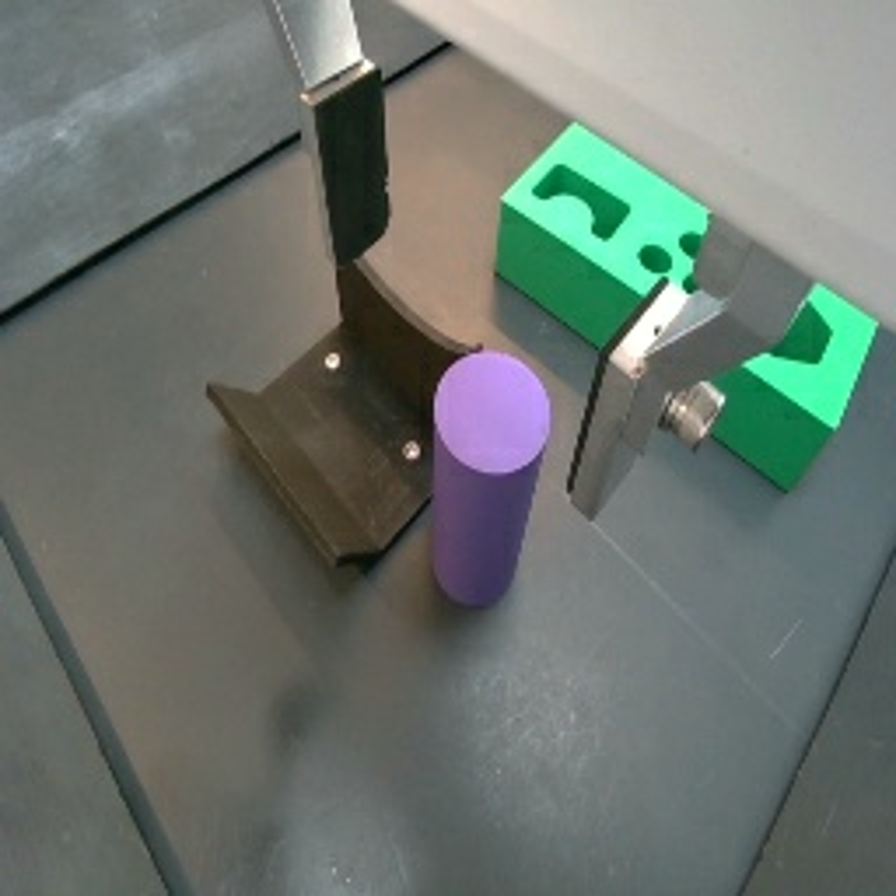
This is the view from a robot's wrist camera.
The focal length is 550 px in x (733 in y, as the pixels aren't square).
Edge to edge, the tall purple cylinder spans 4.4 centimeters.
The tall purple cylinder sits 23.1 centimeters from the camera.
